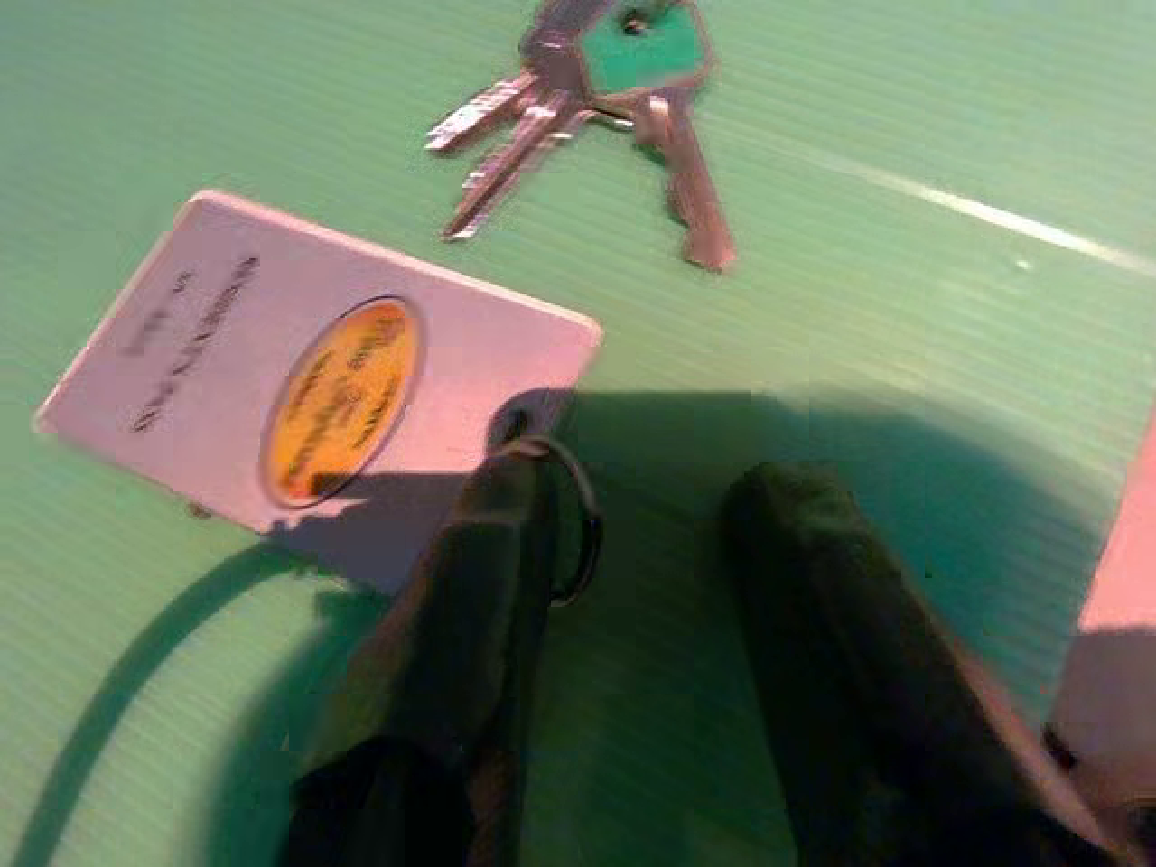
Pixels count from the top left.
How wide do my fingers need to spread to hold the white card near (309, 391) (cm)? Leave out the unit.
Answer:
5.0
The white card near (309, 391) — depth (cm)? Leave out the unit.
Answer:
11.8
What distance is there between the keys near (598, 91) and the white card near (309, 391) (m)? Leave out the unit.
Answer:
0.067
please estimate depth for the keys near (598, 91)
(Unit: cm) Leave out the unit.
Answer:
11.9
